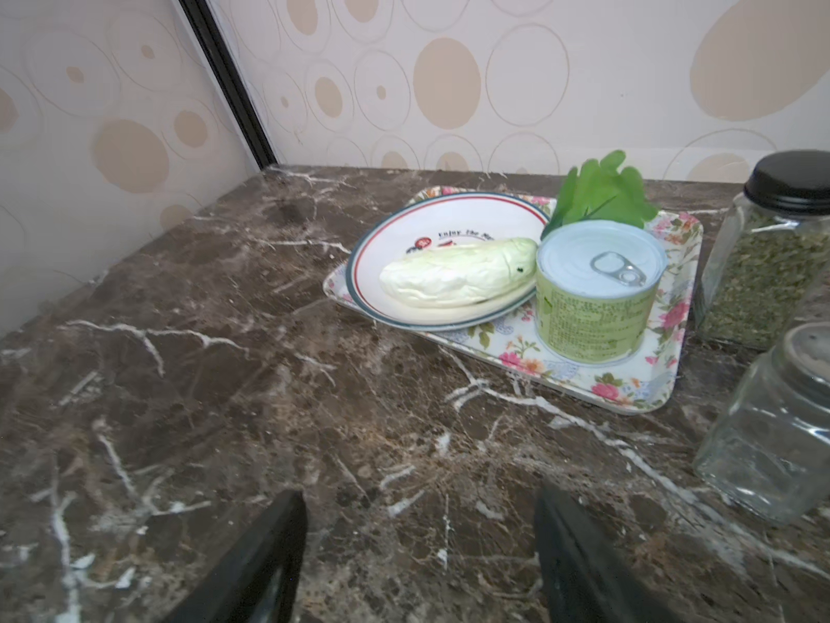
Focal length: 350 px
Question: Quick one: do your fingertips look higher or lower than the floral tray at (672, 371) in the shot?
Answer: lower

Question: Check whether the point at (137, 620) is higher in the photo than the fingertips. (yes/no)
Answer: no

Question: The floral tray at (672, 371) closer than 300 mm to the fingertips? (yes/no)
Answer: yes

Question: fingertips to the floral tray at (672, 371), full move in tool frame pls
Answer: right: 156 mm / down: 40 mm / forward: 109 mm

